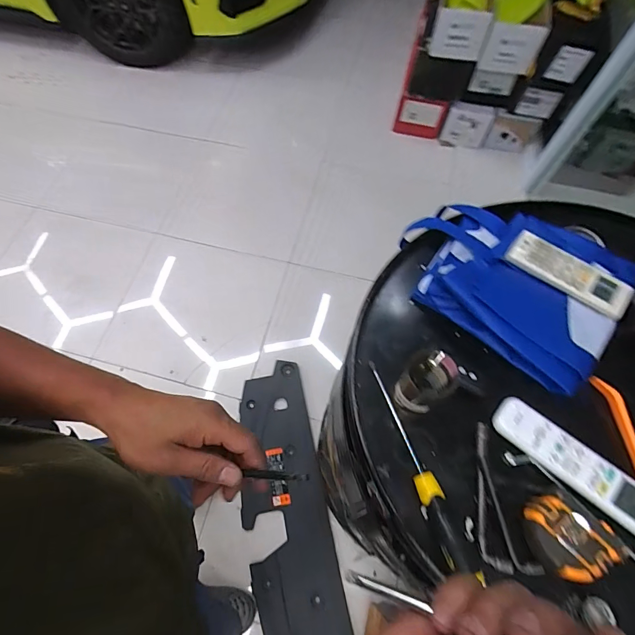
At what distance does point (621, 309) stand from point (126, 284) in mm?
1780

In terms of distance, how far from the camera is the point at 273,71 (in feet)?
7.467

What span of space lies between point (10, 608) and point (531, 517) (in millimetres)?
445

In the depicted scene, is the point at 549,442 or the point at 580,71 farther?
the point at 580,71

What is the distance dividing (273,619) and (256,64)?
2643 mm

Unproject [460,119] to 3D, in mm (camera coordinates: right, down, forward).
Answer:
(651, -914, 1881)

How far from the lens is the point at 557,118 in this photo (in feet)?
5.688

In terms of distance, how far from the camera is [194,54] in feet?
7.008

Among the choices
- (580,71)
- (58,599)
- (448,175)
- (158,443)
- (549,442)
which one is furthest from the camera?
(448,175)

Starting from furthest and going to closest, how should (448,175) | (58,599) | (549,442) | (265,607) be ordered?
(448,175)
(265,607)
(549,442)
(58,599)

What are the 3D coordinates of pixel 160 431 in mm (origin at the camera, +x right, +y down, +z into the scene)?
(-119, 86, 279)

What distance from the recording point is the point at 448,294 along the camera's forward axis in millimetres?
527

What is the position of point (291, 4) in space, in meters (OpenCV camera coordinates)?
(-0.149, -1.680, 2.121)

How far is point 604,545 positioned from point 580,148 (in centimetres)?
202.8

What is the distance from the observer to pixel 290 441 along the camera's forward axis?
50.14 inches

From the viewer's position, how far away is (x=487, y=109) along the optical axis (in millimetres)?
1852

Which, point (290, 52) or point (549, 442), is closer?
point (549, 442)

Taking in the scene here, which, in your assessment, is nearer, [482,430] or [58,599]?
[58,599]

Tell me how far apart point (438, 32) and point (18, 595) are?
1.916m

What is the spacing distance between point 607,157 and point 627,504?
2012 mm

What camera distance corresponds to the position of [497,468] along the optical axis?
45.6cm

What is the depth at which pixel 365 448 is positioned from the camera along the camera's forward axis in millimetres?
466

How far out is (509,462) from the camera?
0.449 metres
